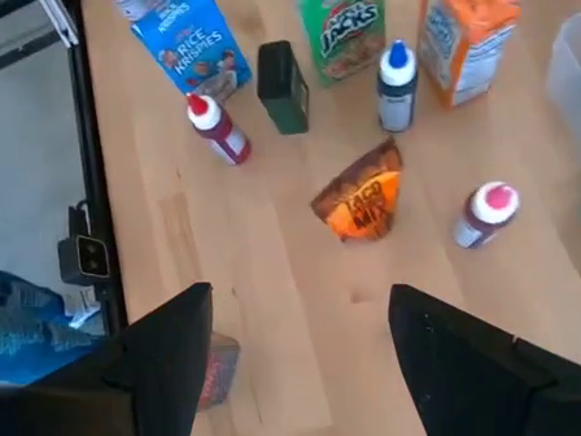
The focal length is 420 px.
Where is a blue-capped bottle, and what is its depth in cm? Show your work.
Position in the image: (398, 60)
Endpoints: (378, 86), (415, 86)
Size in the image = 415 - 378 = 37 px
Actual size ≈ 3.0 cm
Distance from the camera = focal length × actual size / size in the image = 420 × 3.0 / 37 = 34.1 cm
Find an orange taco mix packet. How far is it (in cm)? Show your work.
Position in the image: (354, 205)
Endpoints: (333, 232), (401, 167)
Size in the image = √((401 - 333)² + (232 - 167)²) = 94 px
Actual size ≈ 7.6 cm
Distance from the camera = focal length × actual size / size in the image = 420 × 7.6 / 94 = 34.0 cm
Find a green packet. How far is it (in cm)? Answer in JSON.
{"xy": [343, 21], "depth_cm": 37.6}
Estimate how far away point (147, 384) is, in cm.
6.2
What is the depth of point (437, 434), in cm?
8.3
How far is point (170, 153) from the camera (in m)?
0.491
